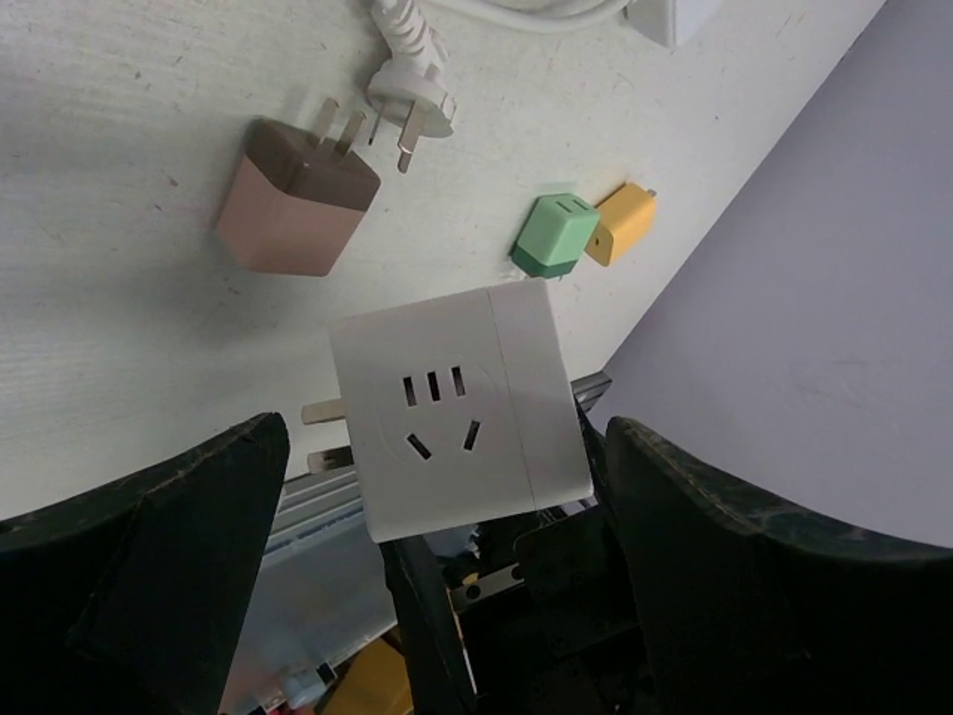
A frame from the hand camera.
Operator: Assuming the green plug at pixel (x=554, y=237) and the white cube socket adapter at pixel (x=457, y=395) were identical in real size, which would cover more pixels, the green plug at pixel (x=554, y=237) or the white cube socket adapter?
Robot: the white cube socket adapter
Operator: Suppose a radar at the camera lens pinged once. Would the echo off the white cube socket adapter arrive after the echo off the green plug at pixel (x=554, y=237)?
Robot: no
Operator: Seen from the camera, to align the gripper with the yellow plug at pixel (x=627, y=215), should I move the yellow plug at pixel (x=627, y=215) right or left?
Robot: left
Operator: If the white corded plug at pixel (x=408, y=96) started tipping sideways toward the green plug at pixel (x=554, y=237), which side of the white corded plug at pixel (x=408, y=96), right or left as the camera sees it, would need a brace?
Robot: right
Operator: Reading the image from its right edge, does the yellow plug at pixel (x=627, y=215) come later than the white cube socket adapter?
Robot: no
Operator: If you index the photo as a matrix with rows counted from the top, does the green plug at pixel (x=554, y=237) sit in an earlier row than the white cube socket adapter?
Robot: yes
